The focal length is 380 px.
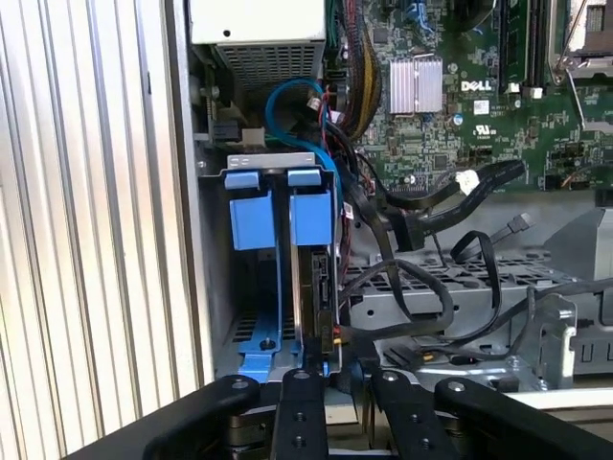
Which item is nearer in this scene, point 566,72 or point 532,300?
point 532,300

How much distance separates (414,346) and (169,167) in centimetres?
25.5

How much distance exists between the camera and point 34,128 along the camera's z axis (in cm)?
32.9

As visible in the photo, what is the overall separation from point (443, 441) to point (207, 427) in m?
0.059

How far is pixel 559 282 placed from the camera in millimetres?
271

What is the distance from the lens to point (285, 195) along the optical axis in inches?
8.10

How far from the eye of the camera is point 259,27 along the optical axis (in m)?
0.173

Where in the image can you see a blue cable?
(270, 107)

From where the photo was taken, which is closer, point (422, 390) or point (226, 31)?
point (422, 390)

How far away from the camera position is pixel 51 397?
368 mm

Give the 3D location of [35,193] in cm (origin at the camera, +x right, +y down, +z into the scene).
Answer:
(-24.5, -3.7, 33.8)

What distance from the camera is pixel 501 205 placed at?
345 millimetres

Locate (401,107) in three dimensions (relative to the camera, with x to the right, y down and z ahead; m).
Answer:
(0.079, -0.106, 0.315)

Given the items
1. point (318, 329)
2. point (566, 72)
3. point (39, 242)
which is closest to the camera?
point (318, 329)

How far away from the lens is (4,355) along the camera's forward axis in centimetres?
36.0

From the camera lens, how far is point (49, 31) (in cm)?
31.9

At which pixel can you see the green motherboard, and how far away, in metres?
(460, 115), 0.322 metres

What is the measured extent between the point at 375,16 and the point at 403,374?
0.292 metres

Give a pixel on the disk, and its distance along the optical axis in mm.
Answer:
(318, 288), 207 mm

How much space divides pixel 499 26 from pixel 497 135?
0.089m
